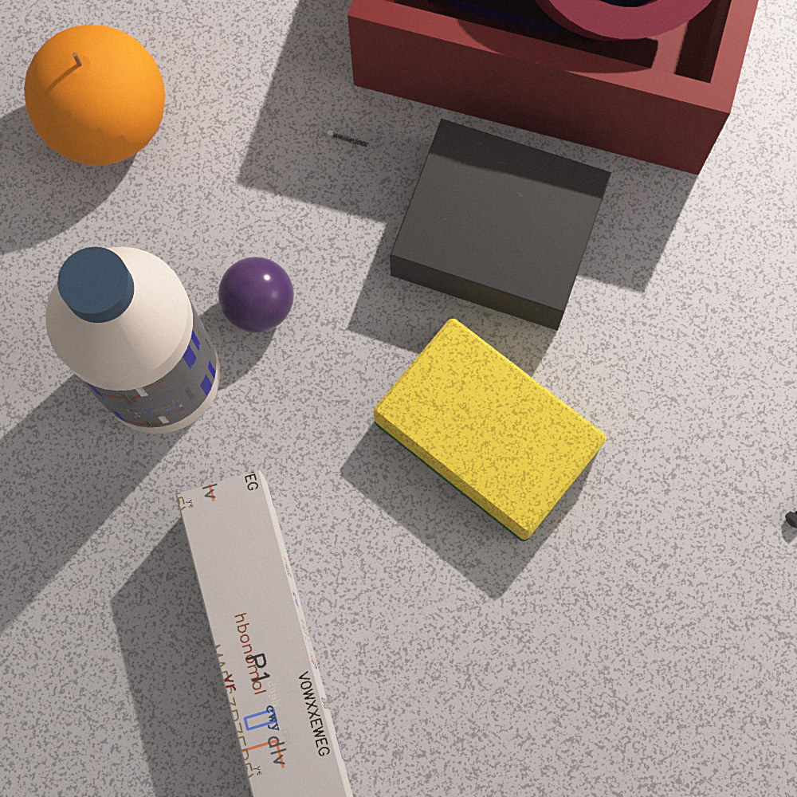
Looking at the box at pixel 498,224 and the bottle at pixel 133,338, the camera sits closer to the bottle.
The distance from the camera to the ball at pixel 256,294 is 26.4 inches.
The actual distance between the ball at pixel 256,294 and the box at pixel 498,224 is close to 5.2 inches.
